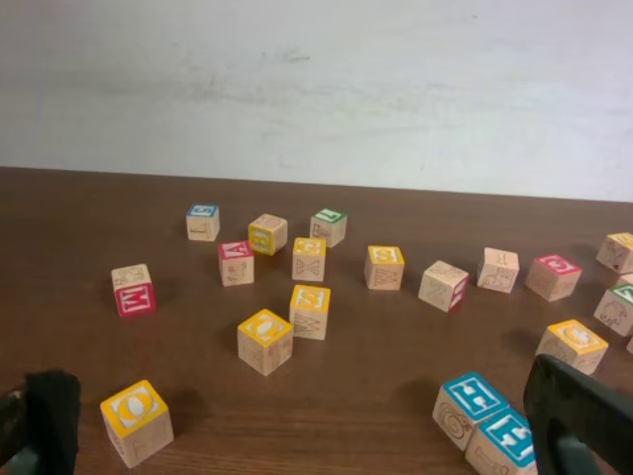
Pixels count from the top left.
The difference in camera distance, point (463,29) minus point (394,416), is 23 cm.
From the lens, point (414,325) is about 38 cm away.
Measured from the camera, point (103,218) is 51 cm away.
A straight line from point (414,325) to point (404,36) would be 36 cm long.
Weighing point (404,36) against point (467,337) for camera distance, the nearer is point (467,337).
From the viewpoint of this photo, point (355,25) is 52 cm away.
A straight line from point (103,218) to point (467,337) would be 42 cm long.
